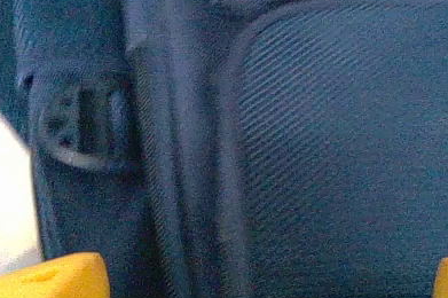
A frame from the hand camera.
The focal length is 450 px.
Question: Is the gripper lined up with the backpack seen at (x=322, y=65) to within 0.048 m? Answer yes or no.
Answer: Yes

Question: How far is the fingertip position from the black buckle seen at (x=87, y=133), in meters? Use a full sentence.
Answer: From the fingertips, the distance to the black buckle seen at (x=87, y=133) comes to 0.10 m.

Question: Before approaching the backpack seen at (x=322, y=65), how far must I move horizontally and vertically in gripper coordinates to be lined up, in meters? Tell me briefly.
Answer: It's 0.02 m right and 0.02 m up.

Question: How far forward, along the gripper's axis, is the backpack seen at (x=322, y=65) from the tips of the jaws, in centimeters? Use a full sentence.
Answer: Counting only the direction the gripper points, the backpack seen at (x=322, y=65) is ahead of the jaw tips by 7 cm.

